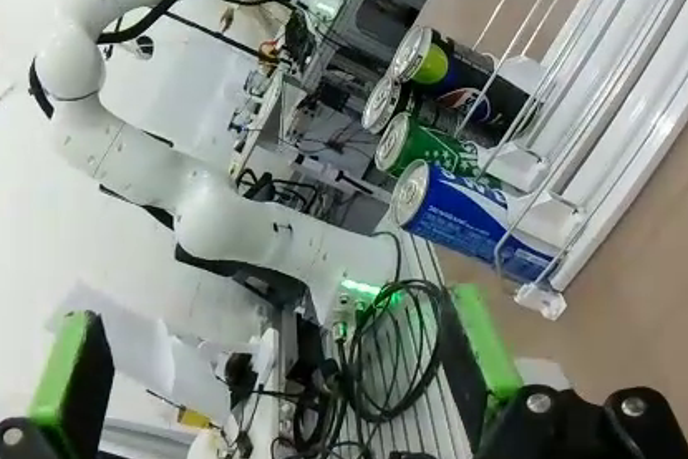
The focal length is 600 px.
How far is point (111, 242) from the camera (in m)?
3.355
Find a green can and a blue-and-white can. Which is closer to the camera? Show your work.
Green can: pixel (406, 141), depth ≈ 47.0 cm
Blue-and-white can: pixel (443, 207), depth ≈ 40.2 cm
Comparison: 40.2 < 47.0
Closer: blue-and-white can
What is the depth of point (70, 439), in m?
0.104
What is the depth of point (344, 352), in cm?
94.7
